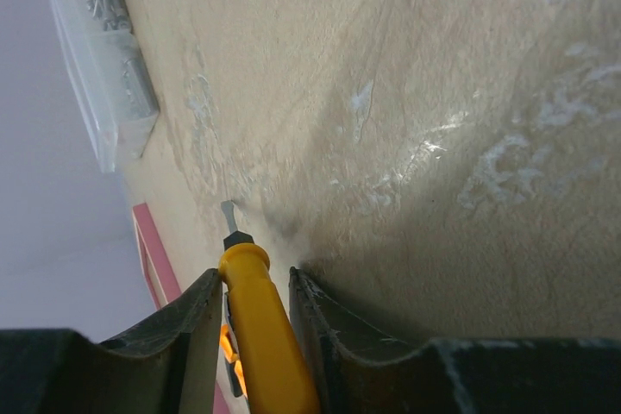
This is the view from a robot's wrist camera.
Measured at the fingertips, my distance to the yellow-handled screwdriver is 44 mm.
